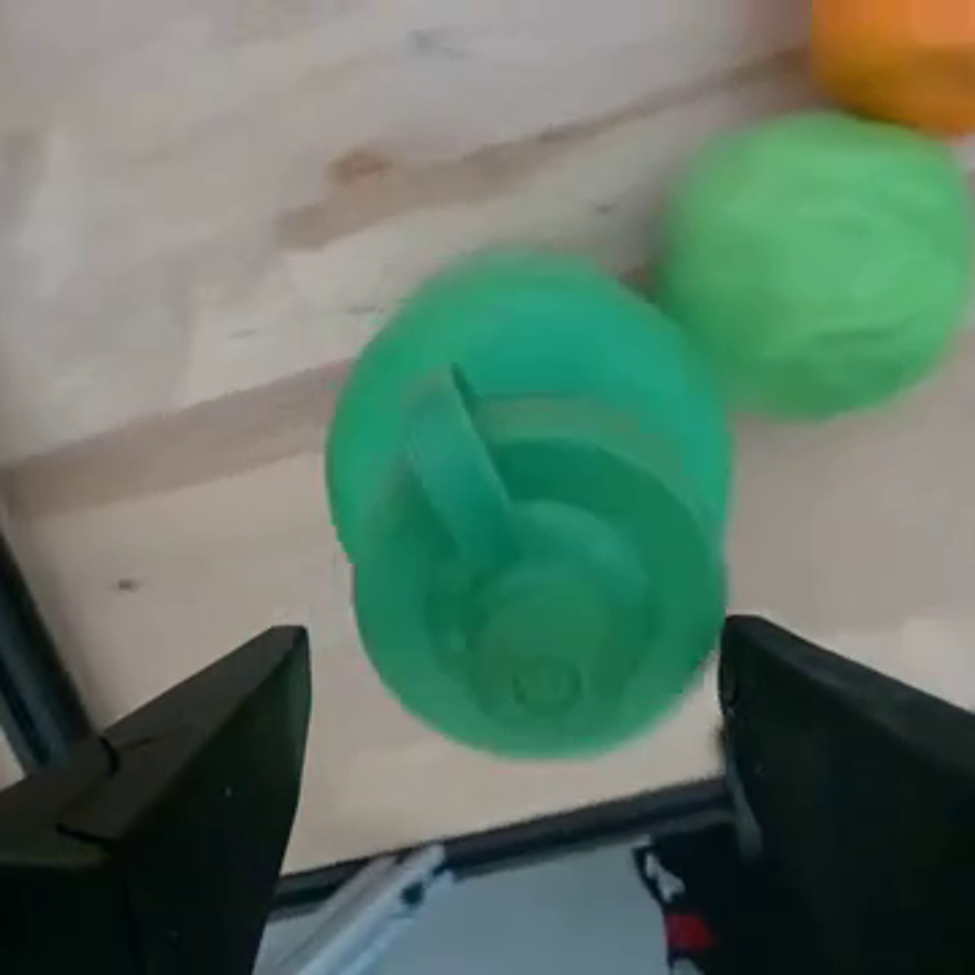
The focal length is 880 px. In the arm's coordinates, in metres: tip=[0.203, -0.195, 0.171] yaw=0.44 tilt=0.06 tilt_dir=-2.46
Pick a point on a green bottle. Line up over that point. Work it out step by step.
Green bottle: at (524, 515)
Spot straight below the gripper: (510, 649)
Error right in the image ≈ 0.001 m
Error up in the image ≈ 0.018 m
Image right, in the arm's axes = (cos(yaw), sin(yaw)) = (cos(0.44), sin(0.44)) = (0.905, 0.426)
Image up, in the arm's axes = (-sin(yaw), cos(yaw)) = (-0.426, 0.905)
Move = error right × image right + error up × image up = 0.001 × (0.905, 0.426) + 0.018 × (-0.426, 0.905) = (-0.007, 0.017) m
New position = tip + move = (0.203, -0.195) + (-0.007, 0.017) = (0.196, -0.178) m
Distance to move = √((-0.007)² + 0.017²) = 0.018 m
Lined up before moving (within 0.02 m)? 0.018 < 0.02, so yes
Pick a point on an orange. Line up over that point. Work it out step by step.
Orange: at (951, 41)
Spot straight below the gripper: (510, 649)
Error right in the image ≈ 0.096 m
Error up in the image ≈ 0.081 m
Image right, in the arm's axes = (cos(yaw), sin(yaw)) = (cos(0.44), sin(0.44)) = (0.905, 0.426)
Image up, in the arm's axes = (-sin(yaw), cos(yaw)) = (-0.426, 0.905)
Move = error right × image right + error up × image up = 0.096 × (0.905, 0.426) + 0.081 × (-0.426, 0.905) = (0.052, 0.114) m
New position = tip + move = (0.203, -0.195) + (0.052, 0.114) = (0.255, -0.081) m
Distance to move = √(0.052² + 0.114²) = 0.125 m
Lined up before moving (within 0.02 m)? 0.125 ≥ 0.02, so no
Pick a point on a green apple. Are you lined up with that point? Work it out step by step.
Green apple: at (821, 258)
Spot straight below the gripper: (510, 649)
Error right in the image ≈ 0.073 m
Error up in the image ≈ 0.036 m
Image right, in the arm's axes = (cos(yaw), sin(yaw)) = (cos(0.44), sin(0.44)) = (0.905, 0.426)
Image up, in the arm's axes = (-sin(yaw), cos(yaw)) = (-0.426, 0.905)
Move = error right × image right + error up × image up = 0.073 × (0.905, 0.426) + 0.036 × (-0.426, 0.905) = (0.051, 0.064) m
New position = tip + move = (0.203, -0.195) + (0.051, 0.064) = (0.254, -0.131) m
Distance to move = √(0.051² + 0.064²) = 0.082 m
Lined up (within 0.02 m)? 0.082 ≥ 0.02, so no
